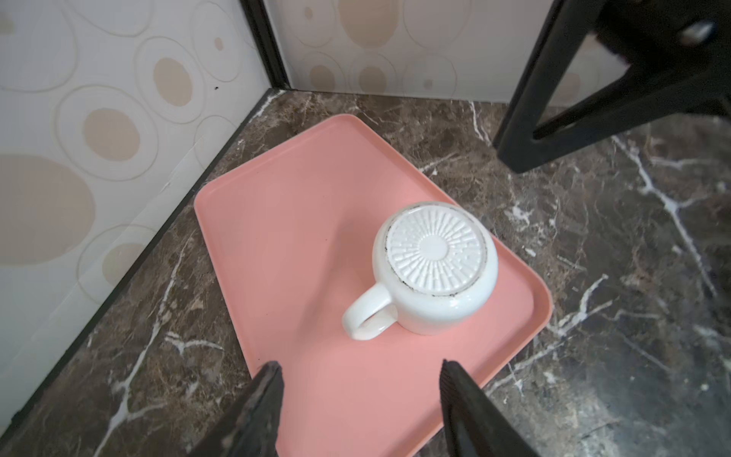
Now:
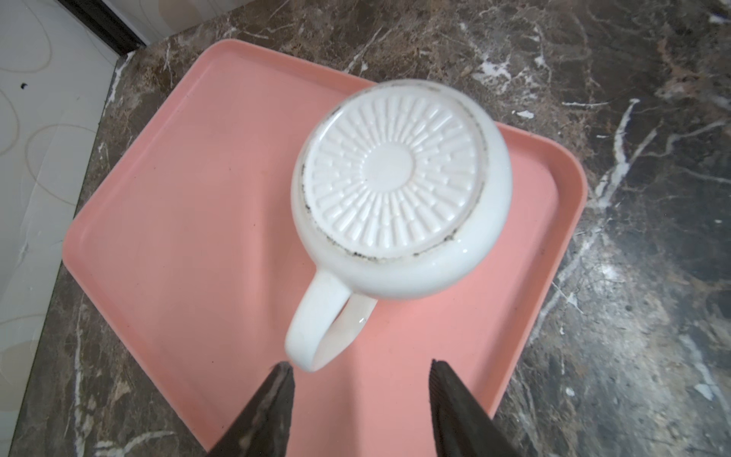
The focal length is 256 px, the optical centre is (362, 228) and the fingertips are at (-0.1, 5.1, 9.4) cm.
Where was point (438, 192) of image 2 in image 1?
[454, 271]
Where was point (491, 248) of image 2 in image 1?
[471, 313]
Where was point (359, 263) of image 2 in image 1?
[403, 287]
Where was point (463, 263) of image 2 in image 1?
[454, 312]
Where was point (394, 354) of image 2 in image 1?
[390, 364]
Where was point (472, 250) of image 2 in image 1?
[460, 308]
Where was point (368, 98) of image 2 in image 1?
[435, 208]
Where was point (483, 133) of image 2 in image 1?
[487, 253]
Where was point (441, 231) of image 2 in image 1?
[449, 290]
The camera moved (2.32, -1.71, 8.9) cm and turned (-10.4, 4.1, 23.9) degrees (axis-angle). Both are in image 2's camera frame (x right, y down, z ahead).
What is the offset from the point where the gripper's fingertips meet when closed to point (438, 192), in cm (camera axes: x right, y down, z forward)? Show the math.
In image 1: (454, 271)
Lens distortion: small
Without the rotation = (454, 271) rotated by (10.4, -4.1, -23.9) degrees = (434, 189)
Shift in x = 434 - 438 = -4 px, too small to triangulate
Depth ≈ 9.3 cm
Right of the camera = (x - centre x) × depth / focal length = (438 - 362) × 9.3 / 256 = 2.8 cm
Down from the camera = (y - centre y) × depth / focal length = (192 - 228) × 9.3 / 256 = -1.3 cm
Offset = (right, down, depth) - fingertips = (2.8, -1.3, 9.3) - (-0.1, 5.1, 9.4) = (2.9, -6.4, -0.1) cm
Between the fingers? no
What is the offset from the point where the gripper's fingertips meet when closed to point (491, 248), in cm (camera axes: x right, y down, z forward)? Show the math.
In image 1: (471, 313)
Lens distortion: small, but non-square pixels can throw off triangulation
Depth ≈ 9.3 cm
Right of the camera = (x - centre x) × depth / focal length = (491 - 362) × 9.3 / 256 = 4.7 cm
Down from the camera = (y - centre y) × depth / focal length = (248 - 228) × 9.3 / 256 = 0.7 cm
Offset = (right, down, depth) - fingertips = (4.7, 0.7, 9.3) - (-0.1, 5.1, 9.4) = (4.8, -4.4, -0.1) cm
Between the fingers? no
